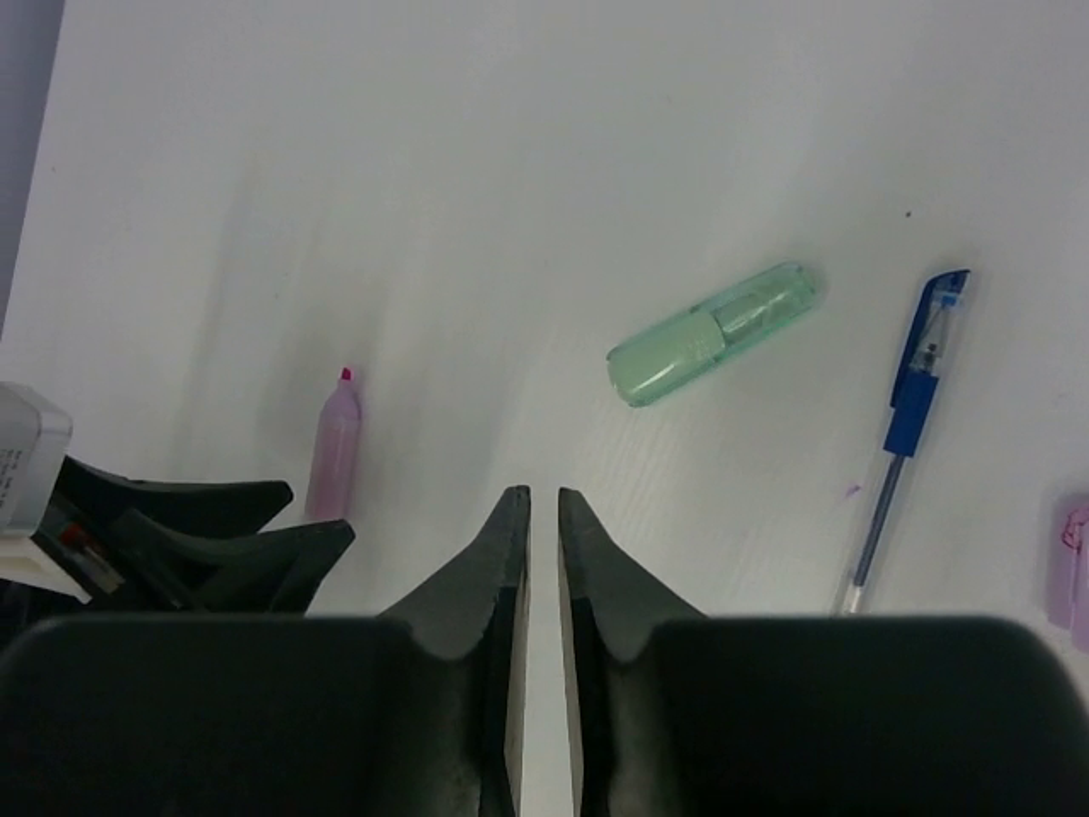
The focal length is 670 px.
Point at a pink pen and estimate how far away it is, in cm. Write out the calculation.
Position in the image: (334, 446)
Opposite edges: (314, 442), (358, 448)
Span in pixels = sqrt((358 - 314)^2 + (448 - 442)^2) = 44 px
True span: about 2.5 cm
Distance from the camera = focal length * true span / span in pixels = 670 * 2.5 / 44 = 38.1 cm
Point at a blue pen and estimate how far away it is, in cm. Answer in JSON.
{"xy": [902, 434], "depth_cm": 23.0}
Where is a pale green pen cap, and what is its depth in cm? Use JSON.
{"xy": [713, 332], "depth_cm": 25.7}
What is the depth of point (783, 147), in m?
0.25
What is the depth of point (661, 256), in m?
0.28
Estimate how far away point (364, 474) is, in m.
0.35
